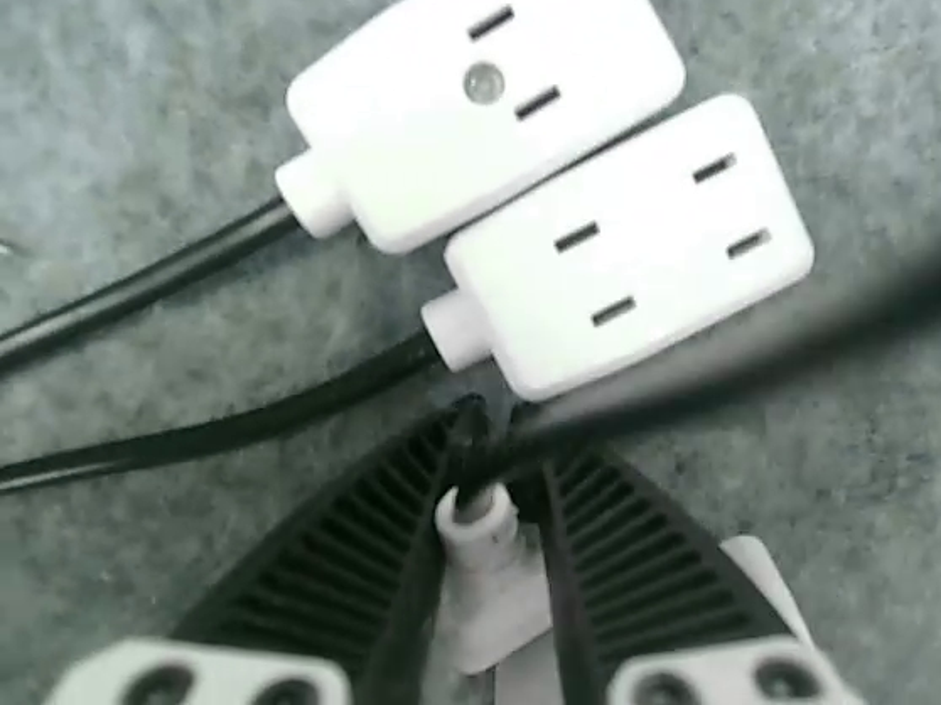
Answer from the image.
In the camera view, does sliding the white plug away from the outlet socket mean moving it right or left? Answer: left
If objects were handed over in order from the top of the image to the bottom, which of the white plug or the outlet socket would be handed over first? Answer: the outlet socket
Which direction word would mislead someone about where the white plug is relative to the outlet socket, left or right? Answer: right
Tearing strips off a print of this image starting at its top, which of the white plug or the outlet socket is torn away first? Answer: the outlet socket
